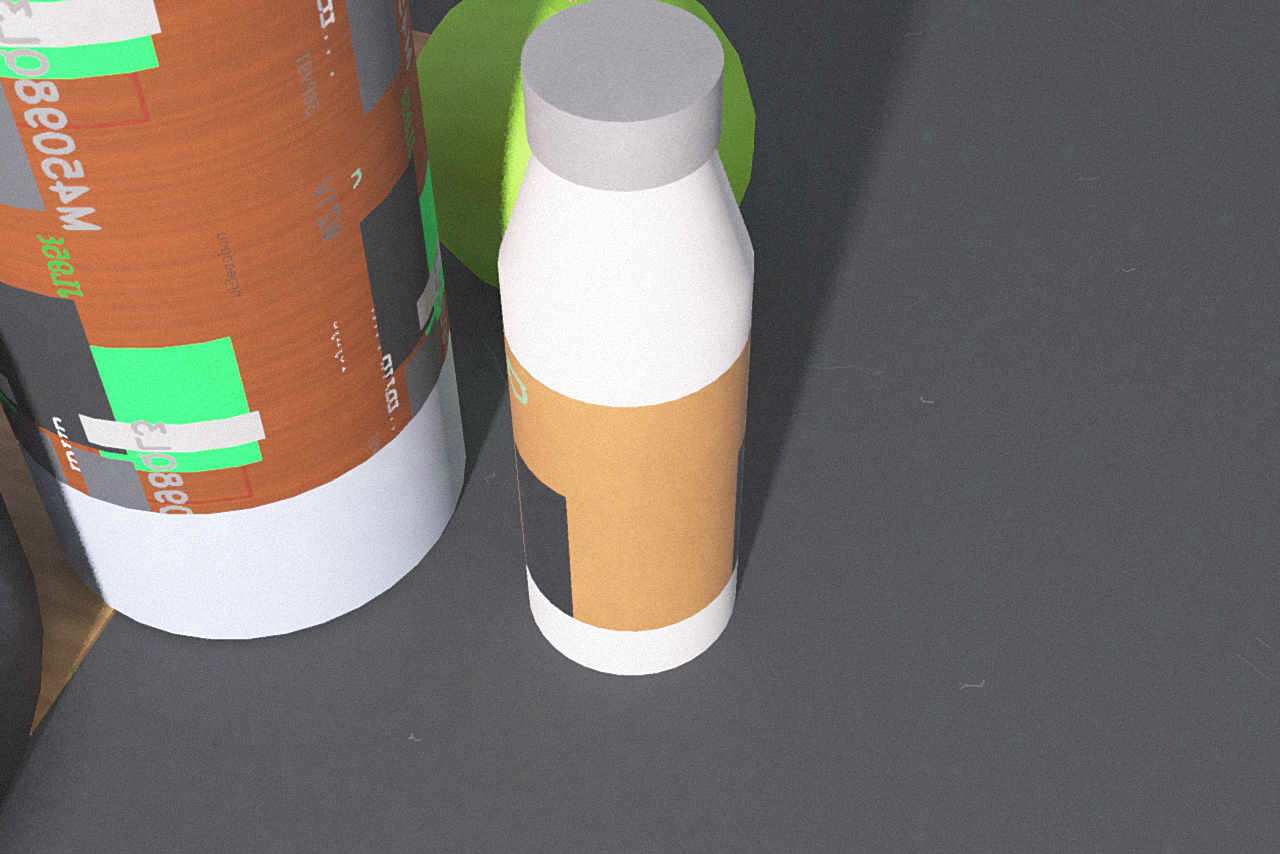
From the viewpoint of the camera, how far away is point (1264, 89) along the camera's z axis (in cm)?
46.4

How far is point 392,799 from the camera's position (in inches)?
12.90

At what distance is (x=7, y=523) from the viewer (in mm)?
338

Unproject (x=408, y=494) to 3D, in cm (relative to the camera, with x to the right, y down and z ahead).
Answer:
(-4.6, 1.3, 34.6)

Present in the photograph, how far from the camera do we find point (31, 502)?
0.373m

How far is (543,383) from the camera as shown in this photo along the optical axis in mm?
289

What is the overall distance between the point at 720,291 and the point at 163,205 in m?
0.086

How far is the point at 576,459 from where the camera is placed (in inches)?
11.75

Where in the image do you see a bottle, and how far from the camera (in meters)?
(627, 337), 0.275 meters

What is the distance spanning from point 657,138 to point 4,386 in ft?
0.441

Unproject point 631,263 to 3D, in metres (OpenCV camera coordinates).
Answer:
(-0.001, -0.025, 0.268)

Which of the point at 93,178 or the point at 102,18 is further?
the point at 93,178

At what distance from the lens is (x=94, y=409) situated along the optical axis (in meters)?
0.300

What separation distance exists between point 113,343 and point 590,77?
92mm

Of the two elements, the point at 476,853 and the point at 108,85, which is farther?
the point at 476,853

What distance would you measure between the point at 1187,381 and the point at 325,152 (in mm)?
213

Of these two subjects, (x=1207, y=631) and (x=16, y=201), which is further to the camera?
(x=1207, y=631)

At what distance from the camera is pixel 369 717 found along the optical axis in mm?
339
